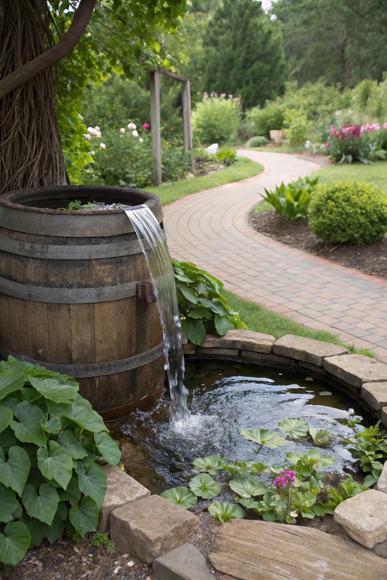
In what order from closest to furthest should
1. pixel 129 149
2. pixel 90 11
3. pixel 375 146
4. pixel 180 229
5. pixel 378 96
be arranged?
1. pixel 90 11
2. pixel 180 229
3. pixel 129 149
4. pixel 375 146
5. pixel 378 96

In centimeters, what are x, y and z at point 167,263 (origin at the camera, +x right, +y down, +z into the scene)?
(-14, -14, 290)

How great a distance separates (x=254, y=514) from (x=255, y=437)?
0.48m

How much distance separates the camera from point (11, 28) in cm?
316

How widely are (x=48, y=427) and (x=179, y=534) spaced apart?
0.60m

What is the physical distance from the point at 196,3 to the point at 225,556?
30710mm

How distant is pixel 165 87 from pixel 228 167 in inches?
167

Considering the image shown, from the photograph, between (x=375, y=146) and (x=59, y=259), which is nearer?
(x=59, y=259)

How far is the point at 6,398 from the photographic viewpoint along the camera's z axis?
201cm

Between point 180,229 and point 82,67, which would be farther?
point 180,229

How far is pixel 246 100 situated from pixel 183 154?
1404 centimetres

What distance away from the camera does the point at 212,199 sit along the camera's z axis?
372 inches

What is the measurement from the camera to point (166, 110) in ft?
46.3

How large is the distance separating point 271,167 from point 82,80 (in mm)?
9378

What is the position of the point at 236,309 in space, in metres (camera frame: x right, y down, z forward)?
(0.35, 0.16, 4.47)

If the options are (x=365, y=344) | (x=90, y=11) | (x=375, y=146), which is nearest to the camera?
(x=90, y=11)

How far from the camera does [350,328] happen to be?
4191mm

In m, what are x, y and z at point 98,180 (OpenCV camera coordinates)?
(-1.70, -1.96, 9.68)

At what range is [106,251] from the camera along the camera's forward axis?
2.49m

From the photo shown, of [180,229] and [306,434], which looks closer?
[306,434]

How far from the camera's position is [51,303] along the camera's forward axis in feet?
8.21

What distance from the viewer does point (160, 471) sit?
2494mm

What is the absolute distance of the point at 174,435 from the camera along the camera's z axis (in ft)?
9.17
